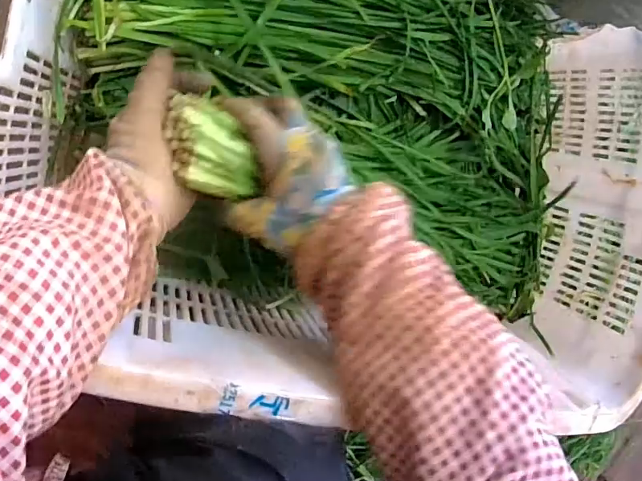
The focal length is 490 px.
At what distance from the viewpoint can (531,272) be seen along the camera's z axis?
63.8cm

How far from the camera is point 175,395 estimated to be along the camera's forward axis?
0.926 ft

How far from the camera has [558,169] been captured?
0.65m

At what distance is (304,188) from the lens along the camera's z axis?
338 millimetres

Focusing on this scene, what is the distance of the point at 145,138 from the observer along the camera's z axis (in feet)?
0.98

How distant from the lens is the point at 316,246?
33.0 centimetres
